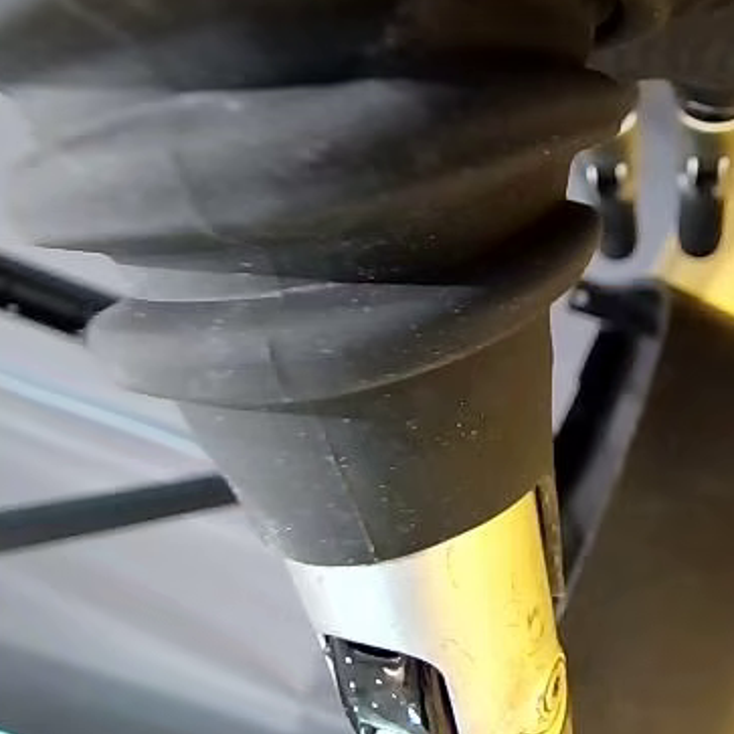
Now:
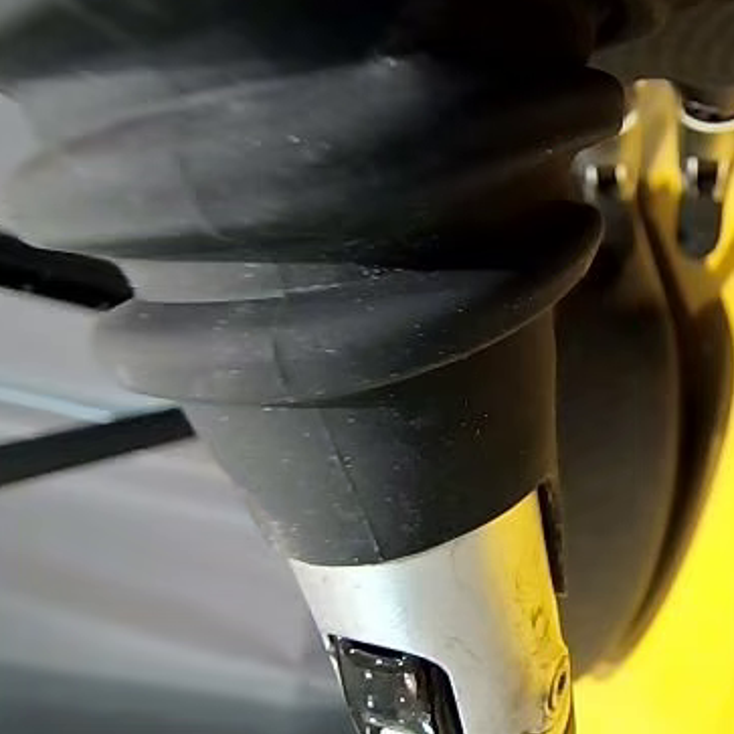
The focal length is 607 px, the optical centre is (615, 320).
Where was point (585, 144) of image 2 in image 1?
on the gripper
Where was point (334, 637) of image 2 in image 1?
on the gripper
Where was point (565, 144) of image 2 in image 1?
on the gripper
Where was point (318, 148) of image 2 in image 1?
on the gripper
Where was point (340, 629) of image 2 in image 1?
on the gripper
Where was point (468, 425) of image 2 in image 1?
on the gripper
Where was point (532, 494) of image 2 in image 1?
on the gripper
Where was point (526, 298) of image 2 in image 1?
on the gripper
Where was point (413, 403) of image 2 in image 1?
on the gripper
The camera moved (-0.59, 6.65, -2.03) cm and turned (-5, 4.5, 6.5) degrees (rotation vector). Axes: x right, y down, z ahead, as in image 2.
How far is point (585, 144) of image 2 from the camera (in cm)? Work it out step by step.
In image 1: it moves with the camera, so can't triangulate
Depth by eye ≈ 6.8 cm
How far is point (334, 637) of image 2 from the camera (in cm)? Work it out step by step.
In image 1: it moves with the camera, so can't triangulate
Depth by eye ≈ 7.9 cm
